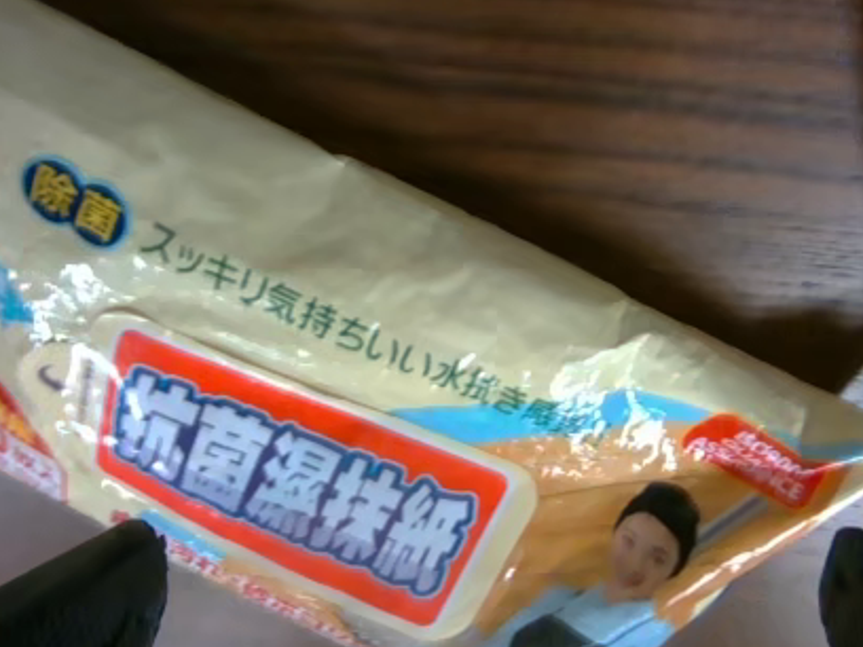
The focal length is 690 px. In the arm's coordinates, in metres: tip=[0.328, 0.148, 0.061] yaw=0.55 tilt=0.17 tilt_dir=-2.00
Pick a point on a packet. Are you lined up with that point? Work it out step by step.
Packet: at (240, 345)
Spot straight below the gripper: (521, 385)
Error right in the picture ≈ -0.055 m
Error up in the picture ≈ 0.006 m
Picture right, in the arm's axes = (cos(yaw), sin(yaw)) = (cos(0.55), sin(0.55)) = (0.853, 0.523)
Picture up, in the arm's axes = (-sin(yaw), cos(yaw)) = (-0.523, 0.853)
Move = error right × picture right + error up × picture up = -0.055 × (0.853, 0.523) + 0.006 × (-0.523, 0.853) = (-0.050, -0.024) m
New position = tip + move = (0.328, 0.148) + (-0.050, -0.024) = (0.278, 0.124) m
Distance to move = √((-0.050)² + (-0.024)²) = 0.055 m
Lined up (within 0.02 m)? 0.055 ≥ 0.02, so no
